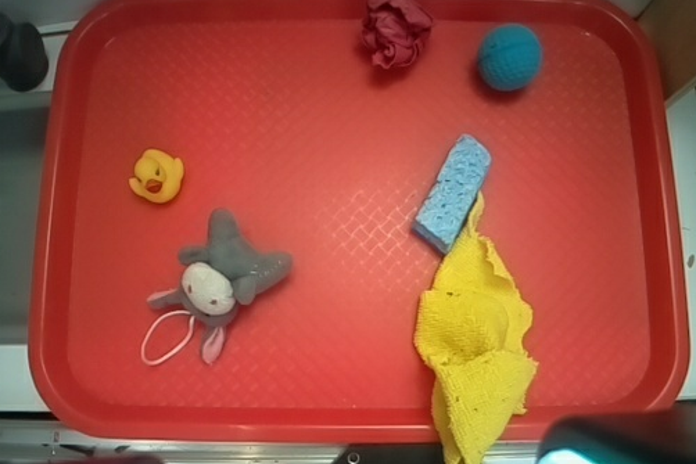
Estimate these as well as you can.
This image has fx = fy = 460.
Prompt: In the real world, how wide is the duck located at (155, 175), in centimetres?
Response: 2.9 centimetres

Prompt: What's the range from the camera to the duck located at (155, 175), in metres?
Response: 0.276 metres

